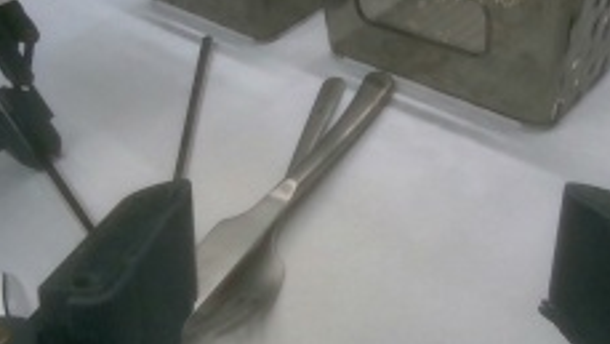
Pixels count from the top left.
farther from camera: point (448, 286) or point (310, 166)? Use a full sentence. Comparing point (448, 286) with point (310, 166), the object at greater depth is point (310, 166).
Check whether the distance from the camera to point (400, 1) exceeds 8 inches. yes
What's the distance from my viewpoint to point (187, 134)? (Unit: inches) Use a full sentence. Looking through the camera, point (187, 134) is about 12.8 inches away.
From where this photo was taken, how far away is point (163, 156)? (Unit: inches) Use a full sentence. The camera sees point (163, 156) at a depth of 12.5 inches.
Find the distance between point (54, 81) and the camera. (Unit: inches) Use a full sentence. The camera sees point (54, 81) at a depth of 15.7 inches.
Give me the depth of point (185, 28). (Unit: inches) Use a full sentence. The range from the camera to point (185, 28) is 16.8 inches.
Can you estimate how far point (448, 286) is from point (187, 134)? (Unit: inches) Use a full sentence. The 3D distance between point (187, 134) and point (448, 286) comes to 6.7 inches.
